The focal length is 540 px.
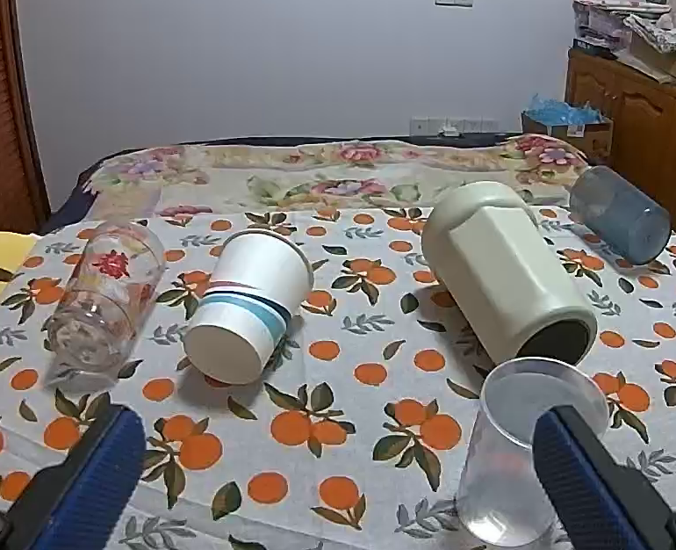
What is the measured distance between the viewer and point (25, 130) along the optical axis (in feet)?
3.784

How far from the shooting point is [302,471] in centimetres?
27.1

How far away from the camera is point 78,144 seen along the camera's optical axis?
2.126 m

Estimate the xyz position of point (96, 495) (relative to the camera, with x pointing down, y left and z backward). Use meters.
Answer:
(0.042, 0.046, -0.088)

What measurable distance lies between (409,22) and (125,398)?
2.118 metres

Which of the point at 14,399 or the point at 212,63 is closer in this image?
the point at 14,399

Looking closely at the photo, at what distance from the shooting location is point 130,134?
2145 mm

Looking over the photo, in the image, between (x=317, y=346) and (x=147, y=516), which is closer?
(x=147, y=516)

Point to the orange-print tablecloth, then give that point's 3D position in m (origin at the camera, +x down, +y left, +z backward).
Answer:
(312,524), at (0.121, 0.013, -0.242)

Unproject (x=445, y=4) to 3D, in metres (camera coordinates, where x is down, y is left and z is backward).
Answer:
(-1.128, -0.450, -2.027)

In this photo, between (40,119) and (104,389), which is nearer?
(104,389)

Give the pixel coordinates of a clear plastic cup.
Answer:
(518,454)

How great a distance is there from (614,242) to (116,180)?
1.154m

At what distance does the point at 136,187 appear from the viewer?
1.216m

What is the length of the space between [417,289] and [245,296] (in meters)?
0.158

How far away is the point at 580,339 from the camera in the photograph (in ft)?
1.002

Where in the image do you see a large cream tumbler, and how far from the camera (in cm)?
[509,283], 31.4 cm

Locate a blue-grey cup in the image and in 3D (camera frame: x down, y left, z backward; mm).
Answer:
(619, 215), at (-54, -262, -453)

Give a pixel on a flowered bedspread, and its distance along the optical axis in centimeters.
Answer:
(347, 182), 128.6 centimeters

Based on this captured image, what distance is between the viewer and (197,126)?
2.175m

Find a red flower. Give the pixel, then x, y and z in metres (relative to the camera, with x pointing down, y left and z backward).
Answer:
(112, 264), at (-0.006, 0.150, -0.339)

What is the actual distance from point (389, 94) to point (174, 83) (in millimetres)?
911

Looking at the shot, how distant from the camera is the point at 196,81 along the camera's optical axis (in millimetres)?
2071
